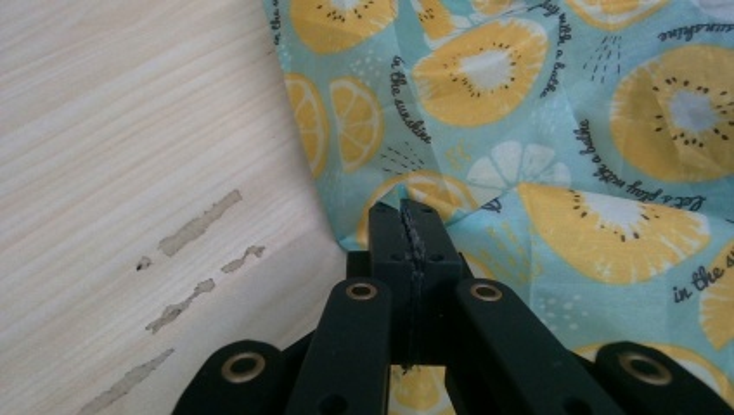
Say whether the spot at pixel [243, 324] is located less than 310 millimetres from the camera that shot this. (yes/no)
=> Yes.
At what distance from the camera does the spot at pixel [61, 52] appear?
=> 187 millimetres.
Going by depth from the camera, is the spot at pixel [122, 78] the nearer one relative to the spot at pixel [262, 277]? (yes/no)
=> No.
distance camera the spot at pixel [148, 95]
=> 180 millimetres.
What's the distance to the spot at pixel [322, 277] from the camera position?
=> 153 millimetres.
